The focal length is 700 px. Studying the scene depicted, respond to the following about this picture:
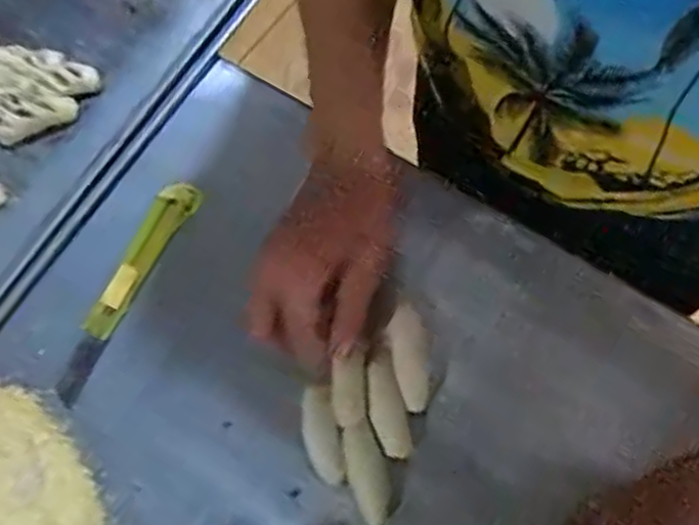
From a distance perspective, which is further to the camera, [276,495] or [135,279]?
[135,279]

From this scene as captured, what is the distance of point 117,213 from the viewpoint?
0.57 metres

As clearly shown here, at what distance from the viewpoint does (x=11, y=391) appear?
1.760 feet

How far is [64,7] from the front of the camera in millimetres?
613

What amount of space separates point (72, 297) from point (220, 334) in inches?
4.88

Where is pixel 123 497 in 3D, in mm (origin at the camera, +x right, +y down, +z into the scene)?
(-161, 166, 509)

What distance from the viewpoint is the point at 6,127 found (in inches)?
22.67

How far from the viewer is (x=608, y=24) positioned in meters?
0.35

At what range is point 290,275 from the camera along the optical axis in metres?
0.46

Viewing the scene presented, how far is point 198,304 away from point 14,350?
0.468ft

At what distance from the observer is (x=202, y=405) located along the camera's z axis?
20.72 inches

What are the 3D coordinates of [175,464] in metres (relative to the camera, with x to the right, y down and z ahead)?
(-0.125, 0.144, 0.514)

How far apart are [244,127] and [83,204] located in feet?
0.46

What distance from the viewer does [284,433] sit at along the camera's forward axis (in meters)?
0.51

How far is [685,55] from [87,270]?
45.1 centimetres

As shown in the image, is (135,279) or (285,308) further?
(135,279)

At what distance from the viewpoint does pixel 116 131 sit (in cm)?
56.8

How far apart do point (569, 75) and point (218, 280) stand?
0.30m

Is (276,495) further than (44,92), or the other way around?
(44,92)

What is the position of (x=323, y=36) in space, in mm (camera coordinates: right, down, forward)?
(-17, -150, 455)

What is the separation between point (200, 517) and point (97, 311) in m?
0.17
